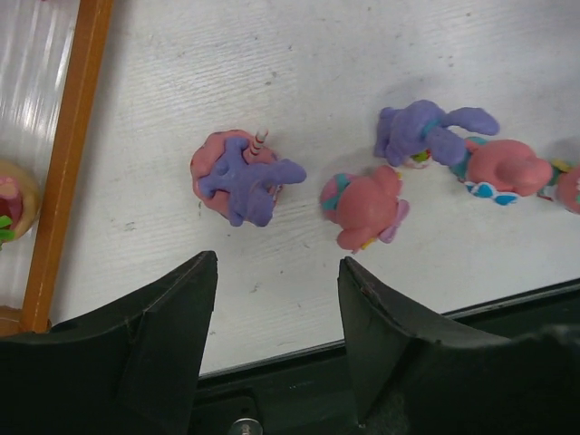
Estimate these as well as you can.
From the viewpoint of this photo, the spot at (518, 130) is eleven inches away.
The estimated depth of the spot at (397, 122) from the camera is nine inches.
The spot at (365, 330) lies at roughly four inches from the camera.
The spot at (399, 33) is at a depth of ten inches.
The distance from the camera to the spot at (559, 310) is thirteen inches.
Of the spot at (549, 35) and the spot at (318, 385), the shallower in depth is the spot at (549, 35).
